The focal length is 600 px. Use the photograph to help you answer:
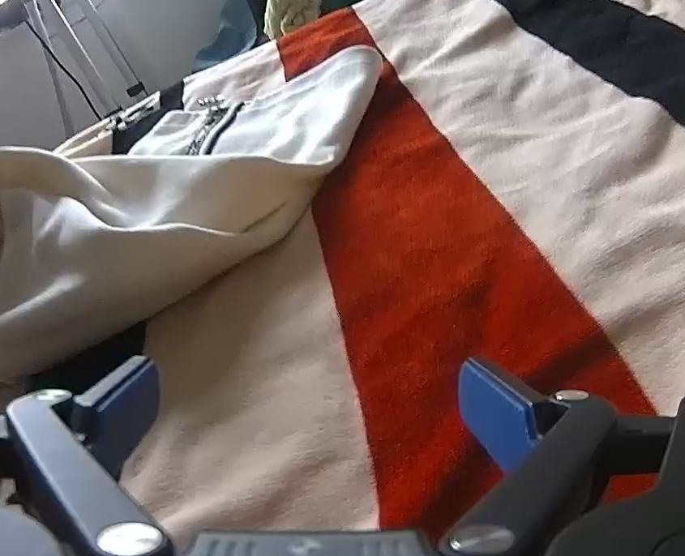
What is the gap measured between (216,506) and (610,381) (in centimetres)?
14.5

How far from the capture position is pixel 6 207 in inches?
14.28

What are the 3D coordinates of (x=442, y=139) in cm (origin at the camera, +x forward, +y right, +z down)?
(36.5, 6.2, -8.6)

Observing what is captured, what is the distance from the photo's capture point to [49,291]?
31.2 cm

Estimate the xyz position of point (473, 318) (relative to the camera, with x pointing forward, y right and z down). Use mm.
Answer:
(234, 51, 16)

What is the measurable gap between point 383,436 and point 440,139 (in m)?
0.215

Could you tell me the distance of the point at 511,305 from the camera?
22.9 centimetres

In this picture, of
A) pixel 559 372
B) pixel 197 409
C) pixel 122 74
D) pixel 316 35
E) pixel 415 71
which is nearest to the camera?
pixel 559 372

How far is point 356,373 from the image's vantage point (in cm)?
24.0

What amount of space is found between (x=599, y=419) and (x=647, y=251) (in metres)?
0.159

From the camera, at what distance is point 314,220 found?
348 mm

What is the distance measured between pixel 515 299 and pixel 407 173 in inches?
5.43

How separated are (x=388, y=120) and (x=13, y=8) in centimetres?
168.8

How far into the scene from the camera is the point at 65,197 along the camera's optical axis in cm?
35.7

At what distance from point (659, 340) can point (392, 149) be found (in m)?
0.232

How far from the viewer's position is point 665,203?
0.239 metres

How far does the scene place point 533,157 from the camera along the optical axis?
309 mm

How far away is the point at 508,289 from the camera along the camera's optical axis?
0.238 metres

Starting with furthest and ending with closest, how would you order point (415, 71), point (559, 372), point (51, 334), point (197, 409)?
point (415, 71), point (51, 334), point (197, 409), point (559, 372)

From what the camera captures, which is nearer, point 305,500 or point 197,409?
point 305,500

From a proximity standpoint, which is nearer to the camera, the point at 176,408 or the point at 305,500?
the point at 305,500

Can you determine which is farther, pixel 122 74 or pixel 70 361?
pixel 122 74

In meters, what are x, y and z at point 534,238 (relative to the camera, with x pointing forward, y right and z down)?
(0.256, 0.084, -0.016)
